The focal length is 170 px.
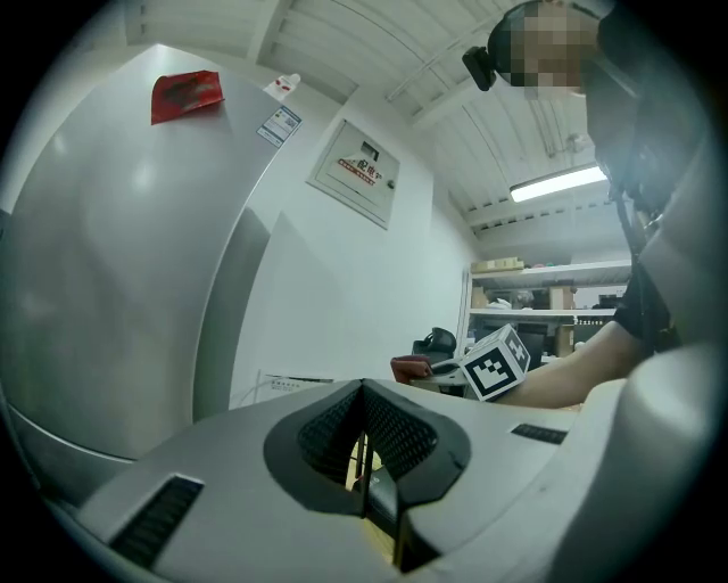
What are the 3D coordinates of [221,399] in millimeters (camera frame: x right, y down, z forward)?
(-517, 395, 460)

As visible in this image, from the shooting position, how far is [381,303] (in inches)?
34.09

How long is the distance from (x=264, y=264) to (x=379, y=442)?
63.1 cm

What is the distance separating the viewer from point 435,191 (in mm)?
1674

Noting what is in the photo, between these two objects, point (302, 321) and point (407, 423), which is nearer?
point (407, 423)

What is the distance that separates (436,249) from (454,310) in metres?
0.715

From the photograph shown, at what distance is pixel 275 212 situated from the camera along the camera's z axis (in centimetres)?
59.5

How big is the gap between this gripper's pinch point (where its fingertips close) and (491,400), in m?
0.198

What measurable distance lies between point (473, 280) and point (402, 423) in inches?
87.88

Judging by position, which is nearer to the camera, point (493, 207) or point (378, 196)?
point (378, 196)

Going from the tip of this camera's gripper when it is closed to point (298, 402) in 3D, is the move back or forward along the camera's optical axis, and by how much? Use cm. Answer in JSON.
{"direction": "back", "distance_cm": 3.5}

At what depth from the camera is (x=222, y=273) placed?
0.494m

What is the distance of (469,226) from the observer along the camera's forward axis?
7.155 ft

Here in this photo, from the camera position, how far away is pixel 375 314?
0.843 metres

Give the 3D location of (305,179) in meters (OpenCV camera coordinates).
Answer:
(-0.247, -0.488, 0.648)

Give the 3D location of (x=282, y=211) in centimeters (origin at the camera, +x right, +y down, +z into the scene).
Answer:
(-31.1, -31.4, 60.0)

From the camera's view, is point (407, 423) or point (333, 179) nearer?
point (407, 423)

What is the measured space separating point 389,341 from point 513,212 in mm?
2324

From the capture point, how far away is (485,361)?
18.3 cm

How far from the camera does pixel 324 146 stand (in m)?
0.694

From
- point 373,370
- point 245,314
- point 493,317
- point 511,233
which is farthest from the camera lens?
point 511,233

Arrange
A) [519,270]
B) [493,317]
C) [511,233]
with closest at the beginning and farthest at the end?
[519,270]
[493,317]
[511,233]

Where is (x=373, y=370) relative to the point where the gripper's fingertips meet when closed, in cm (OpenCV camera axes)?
(5.0, 35.1, 71.8)

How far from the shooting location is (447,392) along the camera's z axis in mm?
222

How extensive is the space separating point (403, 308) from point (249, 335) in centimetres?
76.2

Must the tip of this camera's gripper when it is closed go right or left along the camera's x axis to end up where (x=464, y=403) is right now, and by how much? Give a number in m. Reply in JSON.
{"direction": "right", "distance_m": 0.042}

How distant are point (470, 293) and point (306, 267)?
1893 mm
